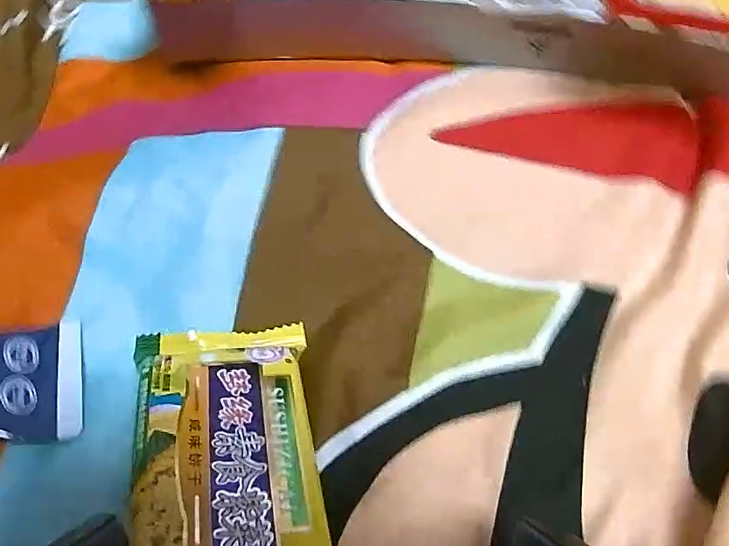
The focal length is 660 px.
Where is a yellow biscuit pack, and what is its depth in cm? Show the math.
Location: (226, 480)
Opposite edges: (131, 495), (317, 481)
Size in the image = sqrt((317 - 131)**2 + (495 - 481)**2) = 187 px
Physical size ~ 4.7 cm
Distance = focal length * physical size / size in the image = 660 * 4.7 / 187 = 16.6 cm
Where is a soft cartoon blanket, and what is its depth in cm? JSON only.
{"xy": [279, 253], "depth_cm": 22.1}
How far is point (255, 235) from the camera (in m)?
0.222
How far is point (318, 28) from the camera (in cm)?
24.2
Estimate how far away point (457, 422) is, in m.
0.199
